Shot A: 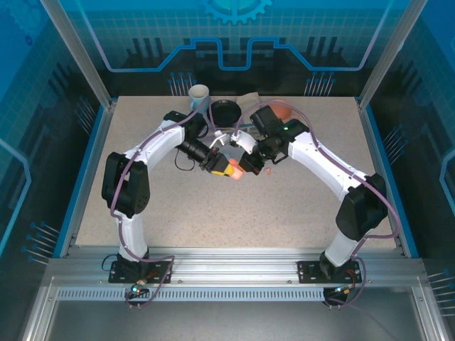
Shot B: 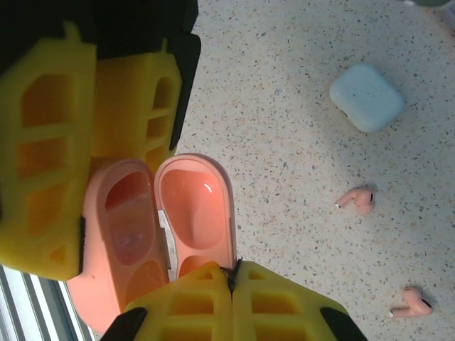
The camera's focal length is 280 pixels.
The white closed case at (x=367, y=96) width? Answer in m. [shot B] 0.059 m
